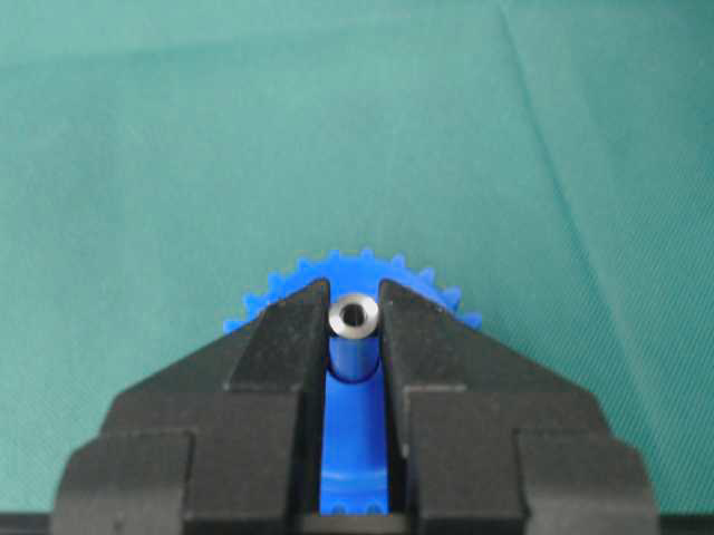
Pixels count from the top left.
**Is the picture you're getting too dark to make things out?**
No, it's lit well enough to make things out, though the image is a little soft.

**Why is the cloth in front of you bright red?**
The cloth isn't red; it's green.

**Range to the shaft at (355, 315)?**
Around 0.148 m.

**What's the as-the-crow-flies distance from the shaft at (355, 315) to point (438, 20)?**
~0.189 m

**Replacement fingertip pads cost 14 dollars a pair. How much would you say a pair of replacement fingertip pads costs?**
14 dollars

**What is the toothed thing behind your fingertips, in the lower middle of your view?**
It's a blue gear.

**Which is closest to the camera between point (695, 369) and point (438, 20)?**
I'd say point (695, 369).

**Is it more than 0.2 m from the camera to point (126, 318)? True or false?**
True.

